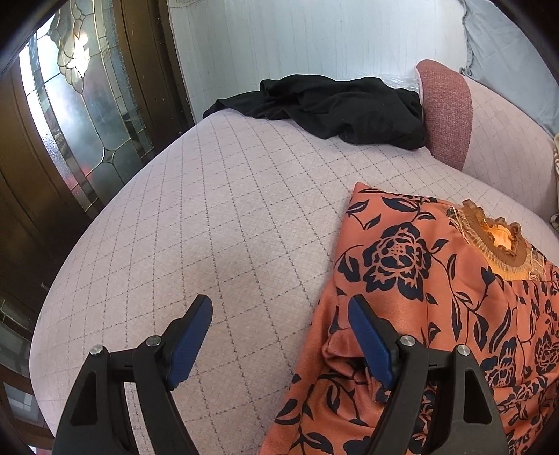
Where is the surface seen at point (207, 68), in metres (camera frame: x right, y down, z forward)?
(-0.288, -0.691, 0.621)

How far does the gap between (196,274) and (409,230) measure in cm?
19.2

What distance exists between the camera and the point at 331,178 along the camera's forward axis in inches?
10.36

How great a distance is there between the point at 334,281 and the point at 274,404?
0.343 feet

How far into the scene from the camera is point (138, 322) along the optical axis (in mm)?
158

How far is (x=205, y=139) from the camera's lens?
14.39 inches

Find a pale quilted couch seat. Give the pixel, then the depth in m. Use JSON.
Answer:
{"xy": [209, 228], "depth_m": 0.225}

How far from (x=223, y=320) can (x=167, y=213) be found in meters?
0.16

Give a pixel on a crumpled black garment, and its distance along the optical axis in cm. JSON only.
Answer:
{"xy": [332, 104], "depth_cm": 30.2}

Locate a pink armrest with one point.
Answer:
[444,112]

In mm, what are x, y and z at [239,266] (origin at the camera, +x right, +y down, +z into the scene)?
(-36, 24, 192)

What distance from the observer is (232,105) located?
426 mm

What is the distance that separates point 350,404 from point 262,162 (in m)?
0.30

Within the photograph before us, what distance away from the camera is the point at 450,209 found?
0.20 metres

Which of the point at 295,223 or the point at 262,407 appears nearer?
the point at 262,407

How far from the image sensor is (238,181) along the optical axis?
0.27m

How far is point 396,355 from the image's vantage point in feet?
0.20

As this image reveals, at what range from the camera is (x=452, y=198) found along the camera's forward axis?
9.40 inches

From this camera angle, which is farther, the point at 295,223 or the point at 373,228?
the point at 295,223

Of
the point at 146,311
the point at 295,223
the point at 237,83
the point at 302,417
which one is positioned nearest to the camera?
the point at 302,417
